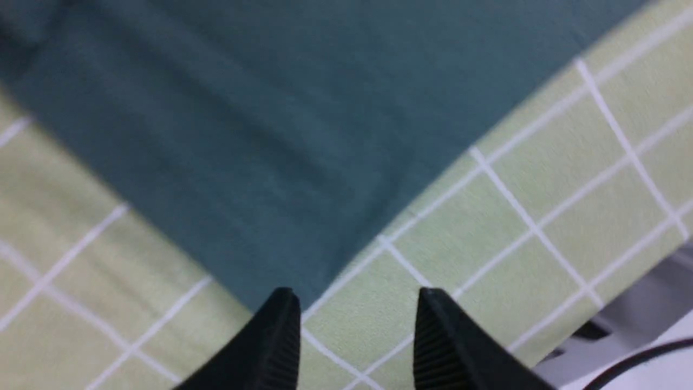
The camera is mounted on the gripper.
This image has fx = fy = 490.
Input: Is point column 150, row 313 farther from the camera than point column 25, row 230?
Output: Yes
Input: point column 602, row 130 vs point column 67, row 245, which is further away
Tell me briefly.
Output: Probably point column 602, row 130.
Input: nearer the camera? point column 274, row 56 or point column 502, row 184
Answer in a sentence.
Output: Point column 274, row 56 is the nearer one.
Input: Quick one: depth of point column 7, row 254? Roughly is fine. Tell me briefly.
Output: 17 cm, roughly.
